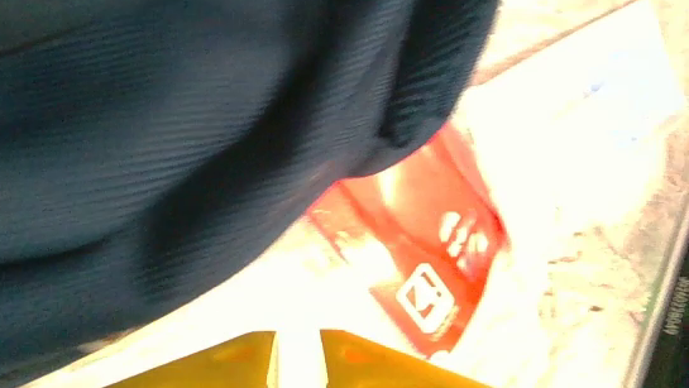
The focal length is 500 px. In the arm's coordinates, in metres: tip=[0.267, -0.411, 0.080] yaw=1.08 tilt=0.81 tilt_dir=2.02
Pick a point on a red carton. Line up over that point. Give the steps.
Red carton: pixel (424, 247)
Going straight down, the gripper lands at: (185, 323)
Error right in the picture ≈ 0.093 m
Error up in the picture ≈ 0.024 m
Picture right, in the arm's axes = (cos(yaw), sin(yaw)) = (cos(1.08), sin(1.08)) = (0.471, 0.882)
Picture up, in the arm's axes = (-sin(yaw), cos(yaw)) = (-0.882, 0.471)
Move = error right · picture right + error up · picture up = 0.093 · (0.471, 0.882) + 0.024 · (-0.882, 0.471) = (0.023, 0.093) m
New position = tip + move = (0.267, -0.411) + (0.023, 0.093) = (0.290, -0.318) m
Length of the move = √(0.023² + 0.093²) = 0.096 m
Lined up before moving (within 0.02 m)? 0.096 ≥ 0.02, so no
